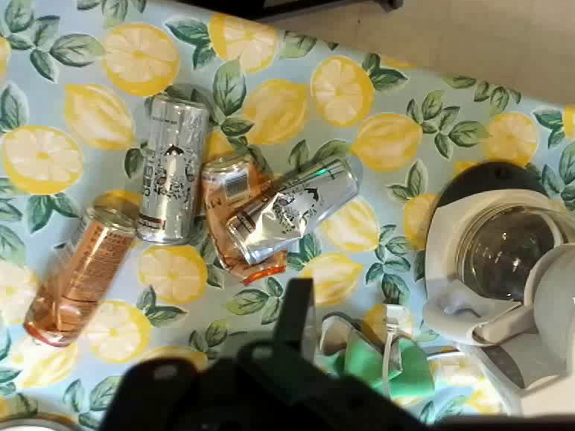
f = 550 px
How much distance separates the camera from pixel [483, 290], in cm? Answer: 60.4 cm
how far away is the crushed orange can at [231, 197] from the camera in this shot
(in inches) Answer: 24.5 in
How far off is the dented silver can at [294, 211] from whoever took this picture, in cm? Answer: 60.2 cm
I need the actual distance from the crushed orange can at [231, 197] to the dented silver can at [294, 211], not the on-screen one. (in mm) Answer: 74 mm
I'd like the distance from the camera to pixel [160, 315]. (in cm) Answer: 67.9 cm
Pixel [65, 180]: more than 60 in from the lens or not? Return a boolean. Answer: false
